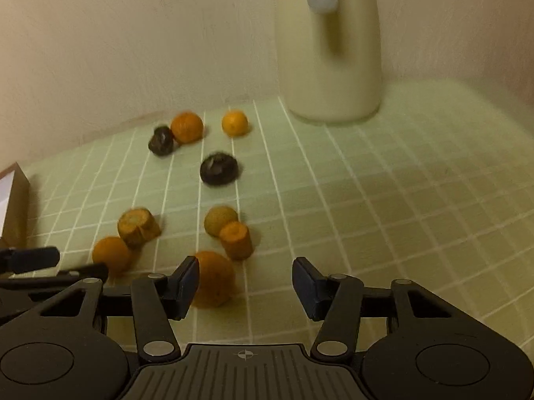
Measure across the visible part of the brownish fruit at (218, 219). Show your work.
Real size: about 3.0 cm
Endpoints: (205, 231), (233, 207)
Size in pixels = sqrt((233 - 205)^2 + (231 - 207)^2) = 37 px
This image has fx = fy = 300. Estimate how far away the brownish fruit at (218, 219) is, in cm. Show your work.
Depth = focal length * real size / size in pixels = 300 * 3.0 / 37 = 24.3 cm
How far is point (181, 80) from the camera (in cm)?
43.7
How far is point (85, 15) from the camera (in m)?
0.344
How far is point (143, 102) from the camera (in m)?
0.452
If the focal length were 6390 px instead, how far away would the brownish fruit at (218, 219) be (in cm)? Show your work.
Depth = focal length * real size / size in pixels = 6390 * 3.0 / 37 = 518.1 cm
